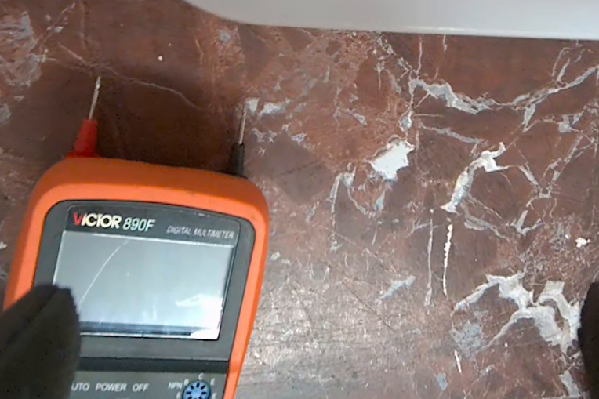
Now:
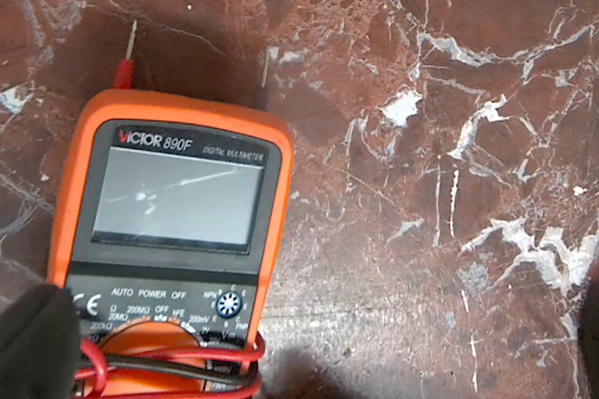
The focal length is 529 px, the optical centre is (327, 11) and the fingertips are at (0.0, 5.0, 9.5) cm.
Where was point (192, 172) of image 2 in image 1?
[154, 254]
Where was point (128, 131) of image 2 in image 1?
[83, 213]
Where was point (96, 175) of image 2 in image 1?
[46, 262]
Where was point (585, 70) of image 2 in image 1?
[591, 114]
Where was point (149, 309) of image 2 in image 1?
out of view
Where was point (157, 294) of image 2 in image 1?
[117, 387]
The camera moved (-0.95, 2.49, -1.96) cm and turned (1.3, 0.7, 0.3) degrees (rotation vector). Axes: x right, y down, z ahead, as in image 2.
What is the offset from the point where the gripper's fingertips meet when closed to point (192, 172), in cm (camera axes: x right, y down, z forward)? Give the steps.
Match in image 1: (154, 254)
Lens distortion: small
Without the rotation = (154, 254) rotated by (-1.3, -0.7, -0.3) degrees = (146, 271)
Disparity in y = 271 - 172 = 99 px
Pixels from centre = 271 - 11 = 260 px
Depth = (focal length * move down - pixels from centre * move ahead) / disparity = (529 * 2.49 - 260 * (-1.96)) / 99 = (1317.21 - (-509.6)) / 99 = 1826.81 / 99 = 18.5 cm
Right of the camera ≈ -4.7 cm
Down from the camera ≈ 5.3 cm
Offset = (right, down, depth) - fingertips = (-4.7, 5.3, 18.5) - (0.0, 5.0, 9.5) = (-4.7, 0.3, 9.0) cm
Would closing now pinch that exact spot? no
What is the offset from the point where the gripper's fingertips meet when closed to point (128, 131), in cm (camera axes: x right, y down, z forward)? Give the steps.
Match in image 1: (83, 213)
Lens distortion: small
Without the rotation = (83, 213) rotated by (-1.3, -0.7, -0.3) degrees = (74, 229)
Disparity in y = 229 - 131 = 98 px
Pixels from centre = 229 - 11 = 218 px
Depth = (focal length * move down - pixels from centre * move ahead) / disparity = (529 * 2.49 - 218 * (-1.96)) / 98 = (1317.21 - (-427.28)) / 98 = 1744.49 / 98 = 17.8 cm
Right of the camera ≈ -6.8 cm
Down from the camera ≈ 3.8 cm
Offset = (right, down, depth) - fingertips = (-6.8, 3.8, 17.8) - (0.0, 5.0, 9.5) = (-6.8, -1.2, 8.3) cm
Would closing now pinch that exact spot? no
